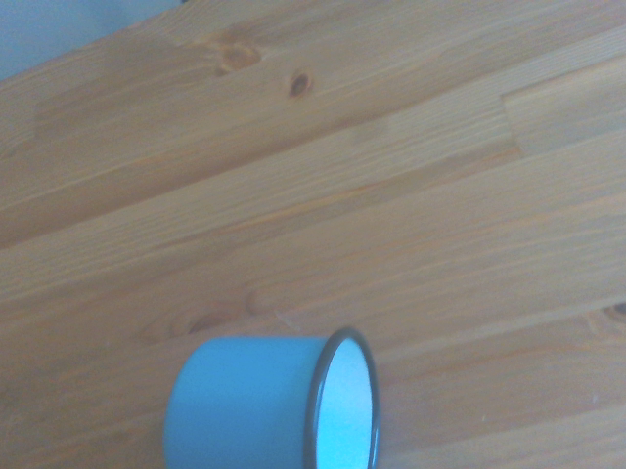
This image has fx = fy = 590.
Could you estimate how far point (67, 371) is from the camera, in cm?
39.0 centimeters
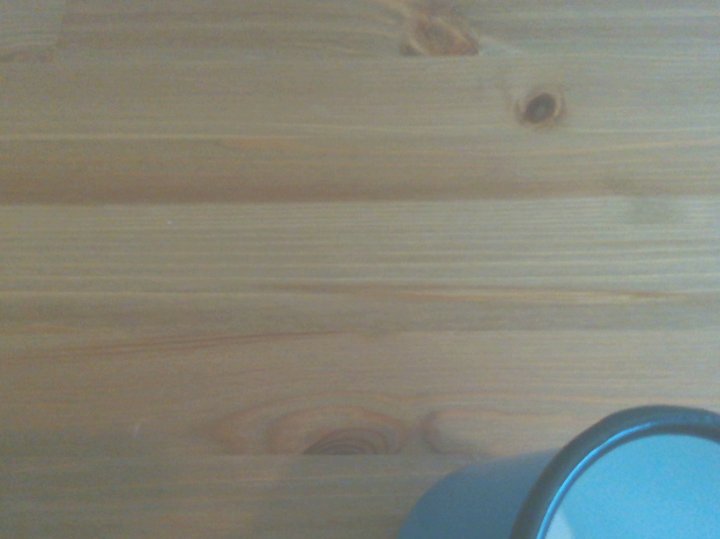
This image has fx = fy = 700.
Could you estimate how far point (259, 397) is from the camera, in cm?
24.6 centimeters
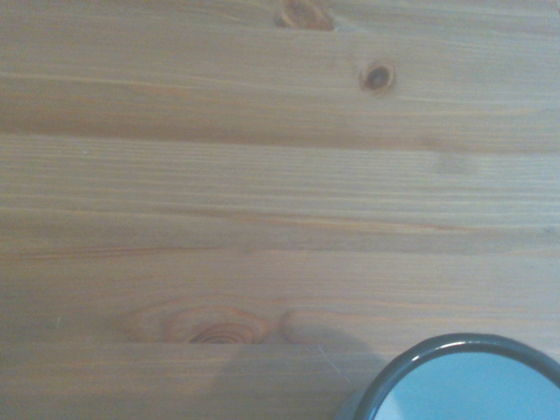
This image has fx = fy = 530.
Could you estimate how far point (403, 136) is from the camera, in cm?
29.4 centimeters
